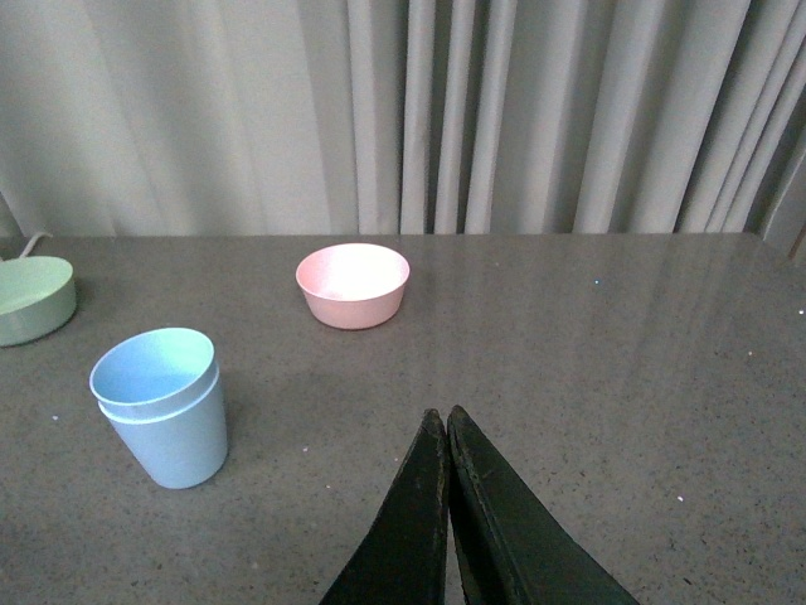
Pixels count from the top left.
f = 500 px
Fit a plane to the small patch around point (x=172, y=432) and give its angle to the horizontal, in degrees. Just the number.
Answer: 83
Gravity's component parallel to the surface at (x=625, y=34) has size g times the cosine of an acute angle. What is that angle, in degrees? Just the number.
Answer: 3
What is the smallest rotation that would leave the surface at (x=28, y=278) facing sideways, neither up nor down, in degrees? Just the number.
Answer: 42
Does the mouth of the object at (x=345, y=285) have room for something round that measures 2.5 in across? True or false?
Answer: True
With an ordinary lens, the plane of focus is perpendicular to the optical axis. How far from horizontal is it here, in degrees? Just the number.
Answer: 58
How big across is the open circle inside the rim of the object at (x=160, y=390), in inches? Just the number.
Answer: 2.8
